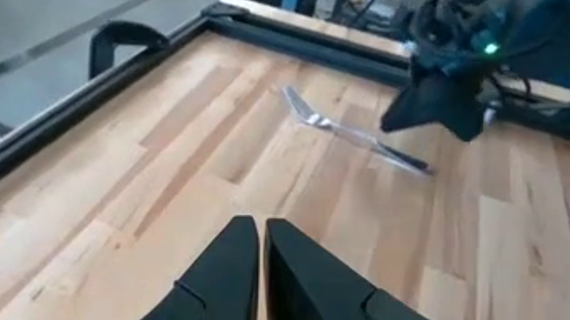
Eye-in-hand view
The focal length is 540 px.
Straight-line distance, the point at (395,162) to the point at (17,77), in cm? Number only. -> 220.8
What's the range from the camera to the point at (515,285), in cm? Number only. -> 49.7
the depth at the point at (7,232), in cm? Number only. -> 41.5
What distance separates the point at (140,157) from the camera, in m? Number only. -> 0.536
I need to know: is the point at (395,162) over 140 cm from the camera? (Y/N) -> N
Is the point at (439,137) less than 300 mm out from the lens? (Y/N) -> N
